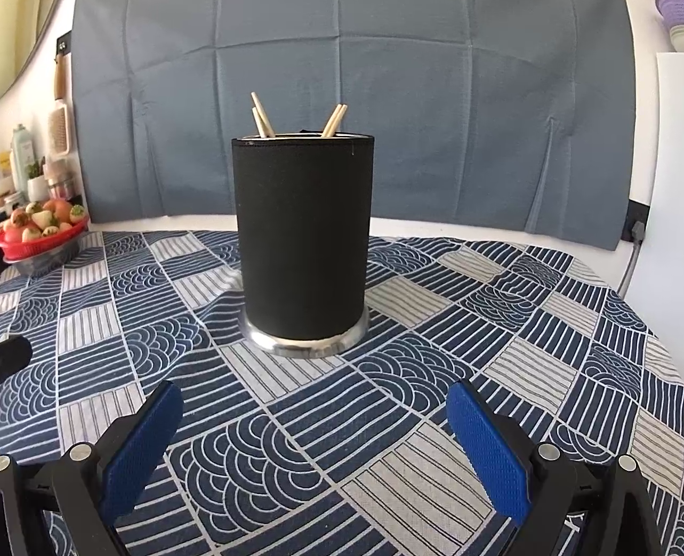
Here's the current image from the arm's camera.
The vector from the surface at [317, 327] to the tablecloth near [418, 443] has a length of 4 inches.
The direct distance between the surface at [393, 529] and the surface at [213, 308] works out to 9 inches.
The tablecloth near [418, 443] appears at a camera distance of 7 inches.
The photo places the surface at [393, 529] at a depth of 5 inches.
In this image, the depth of the surface at [492, 522] is roughly 5 inches.
